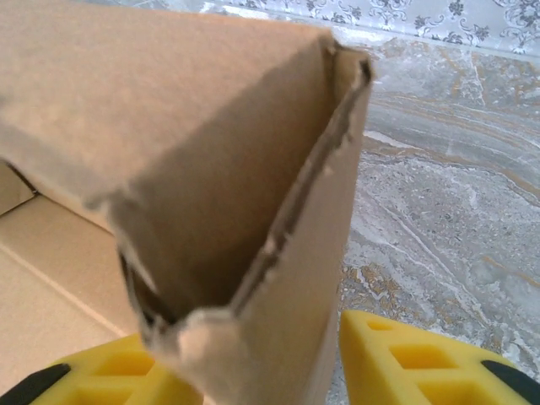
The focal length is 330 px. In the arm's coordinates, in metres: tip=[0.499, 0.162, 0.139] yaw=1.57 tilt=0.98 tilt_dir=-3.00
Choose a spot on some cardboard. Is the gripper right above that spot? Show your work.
Cardboard: at (203, 143)
Going straight down, the gripper lands at: (316, 361)
Offset right in the picture ≈ -0.004 m
Offset up in the picture ≈ 0.029 m
Picture right, in the arm's axes = (cos(yaw), sin(yaw)) = (cos(1.57), sin(1.57)) = (0.001, 1.000)
Picture up, in the arm's axes = (-sin(yaw), cos(yaw)) = (-1.000, 0.001)
Move = offset right × picture right + offset up × picture up = -0.004 × (0.001, 1.000) + 0.029 × (-1.000, 0.001) = (-0.029, -0.004) m
Goal = tip + move = (0.499, 0.162) + (-0.029, -0.004) = (0.470, 0.158) m
Distance to move = √((-0.029)² + (-0.004)²) = 0.029 m
Lined up (within 0.02 m)? 0.029 ≥ 0.02, so no
